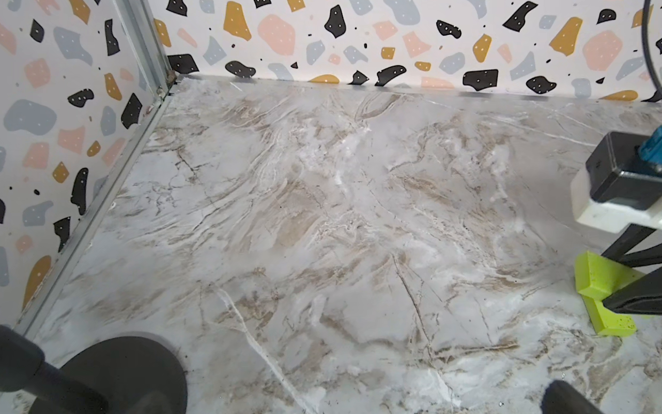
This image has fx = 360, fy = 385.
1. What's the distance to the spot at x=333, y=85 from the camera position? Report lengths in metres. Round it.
approximately 0.55 metres
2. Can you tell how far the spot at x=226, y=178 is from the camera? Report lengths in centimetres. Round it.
approximately 43 centimetres
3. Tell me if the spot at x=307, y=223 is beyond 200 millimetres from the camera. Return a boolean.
true
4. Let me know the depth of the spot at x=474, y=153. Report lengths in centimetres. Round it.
approximately 46 centimetres
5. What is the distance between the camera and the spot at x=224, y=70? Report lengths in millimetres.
approximately 570 millimetres
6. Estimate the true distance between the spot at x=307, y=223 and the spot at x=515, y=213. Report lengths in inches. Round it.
approximately 9 inches
